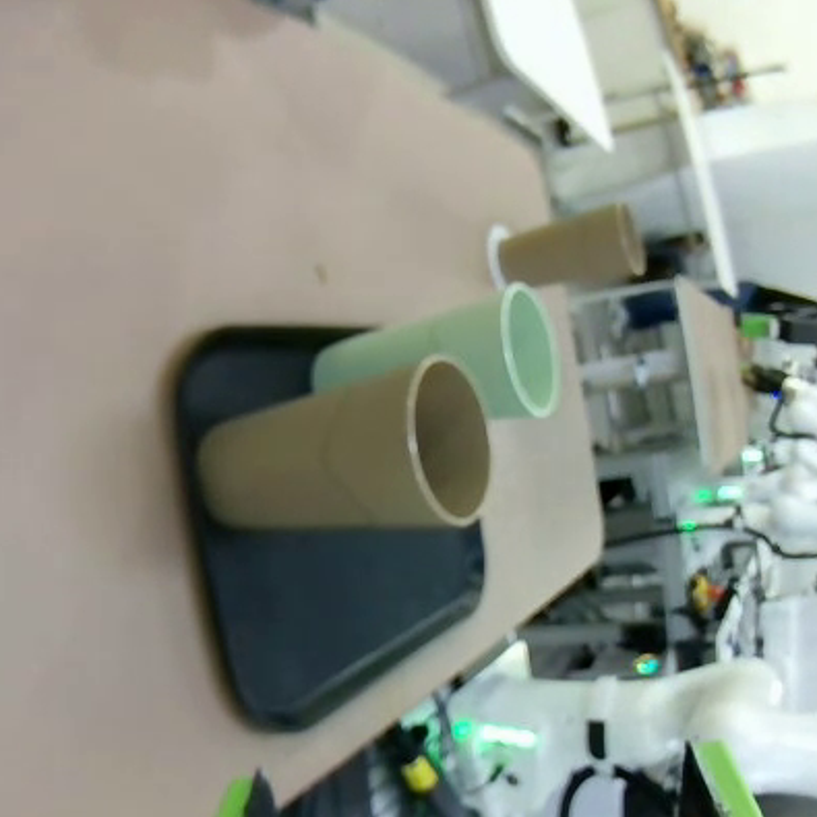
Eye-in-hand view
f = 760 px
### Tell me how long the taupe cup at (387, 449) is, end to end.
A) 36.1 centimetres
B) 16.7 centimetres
B

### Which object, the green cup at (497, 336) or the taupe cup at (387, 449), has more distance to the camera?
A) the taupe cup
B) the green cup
B

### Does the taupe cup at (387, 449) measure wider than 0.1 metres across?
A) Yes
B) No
B

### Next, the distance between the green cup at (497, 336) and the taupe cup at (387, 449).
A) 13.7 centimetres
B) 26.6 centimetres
A

